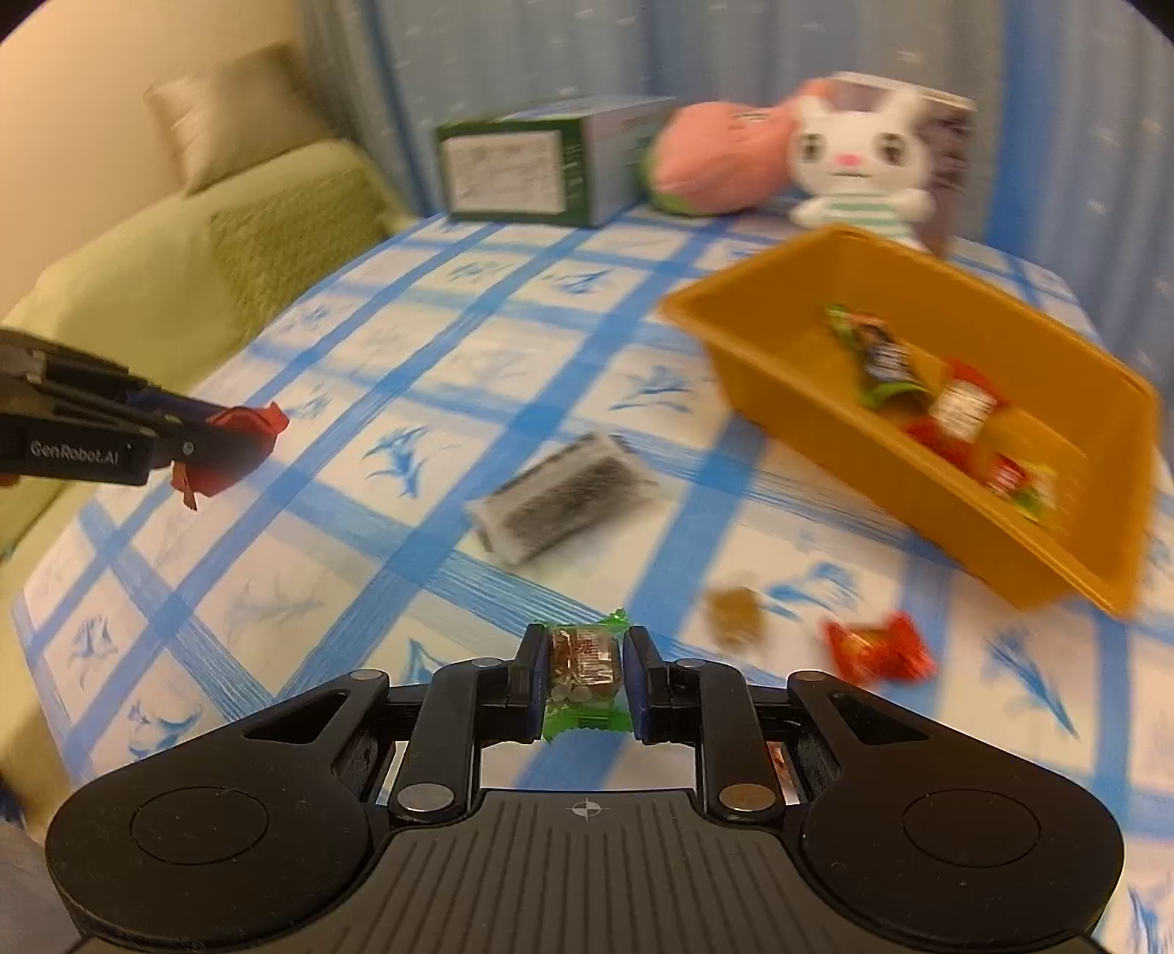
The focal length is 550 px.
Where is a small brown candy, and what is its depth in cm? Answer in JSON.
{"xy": [739, 613], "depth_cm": 22.2}
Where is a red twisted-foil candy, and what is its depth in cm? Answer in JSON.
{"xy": [878, 651], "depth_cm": 18.7}
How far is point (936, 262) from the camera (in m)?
0.30
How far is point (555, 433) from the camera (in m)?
0.32
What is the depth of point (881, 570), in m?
0.23
